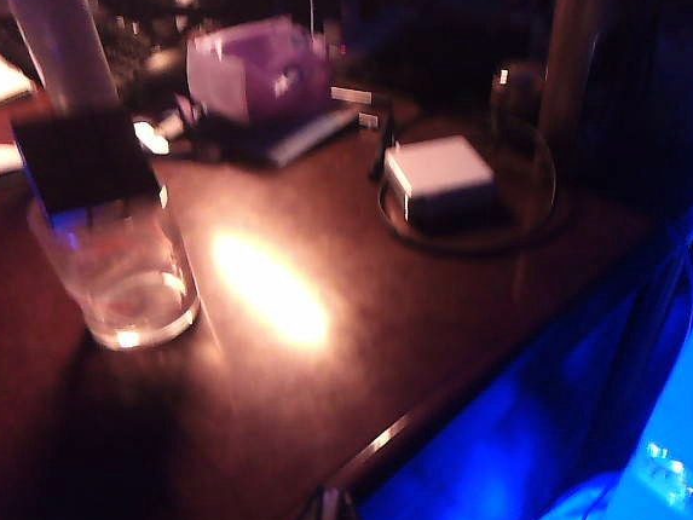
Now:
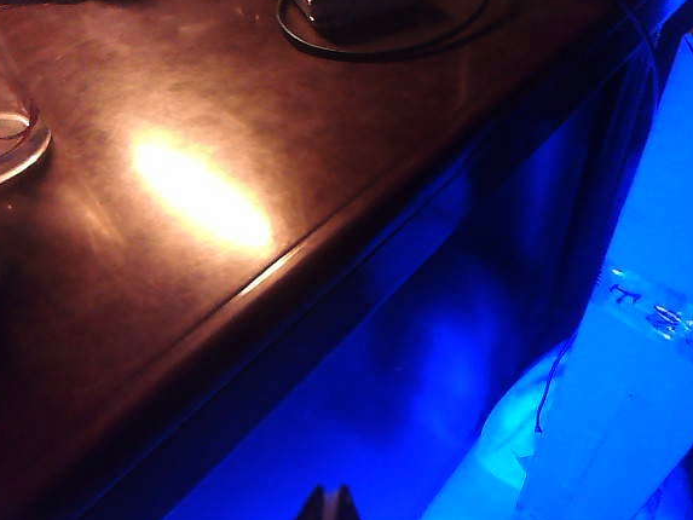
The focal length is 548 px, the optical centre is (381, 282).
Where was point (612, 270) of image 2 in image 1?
[648, 444]
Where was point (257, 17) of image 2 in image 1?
[361, 201]
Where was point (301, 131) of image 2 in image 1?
[395, 319]
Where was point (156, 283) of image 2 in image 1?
[281, 452]
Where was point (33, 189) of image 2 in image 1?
[186, 348]
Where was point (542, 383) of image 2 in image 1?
[577, 517]
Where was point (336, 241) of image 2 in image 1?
[420, 429]
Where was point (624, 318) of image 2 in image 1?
[657, 489]
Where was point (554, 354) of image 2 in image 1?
[591, 487]
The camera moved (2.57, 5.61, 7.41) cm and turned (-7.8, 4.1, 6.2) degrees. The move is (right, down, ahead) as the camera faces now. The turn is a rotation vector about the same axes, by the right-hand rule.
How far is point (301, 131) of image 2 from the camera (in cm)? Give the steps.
In image 1: (395, 319)
Lens distortion: small
Corrected for the turn = (395, 319) rotated by (7.8, -4.1, -6.2) degrees = (356, 245)
Parallax in y = 245 − 131 = 114 px
Pixels from centre = 245 − 282 = -37 px
Depth = (focal length × move down − pixels from centre × move ahead) ÷ parallax = (548 × 5.61 − (-37) × 7.41) ÷ 114 = (3074.28 − (-274.17)) ÷ 114 = 3348.45 ÷ 114 = 29.4 cm
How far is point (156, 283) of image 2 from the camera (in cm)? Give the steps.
In image 1: (281, 452)
Lens distortion: small
Corrected for the turn = (281, 452) rotated by (7.8, -4.1, -6.2) degrees = (259, 387)
Parallax in y = 387 − 283 = 104 px
Pixels from centre = 387 − 282 = 105 px
Depth = (focal length × move down − pixels from centre × move ahead) ÷ parallax = (548 × 5.61 − 105 × 7.41) ÷ 104 = (3074.28 − 778.05) ÷ 104 = 2296.23 ÷ 104 = 22.1 cm
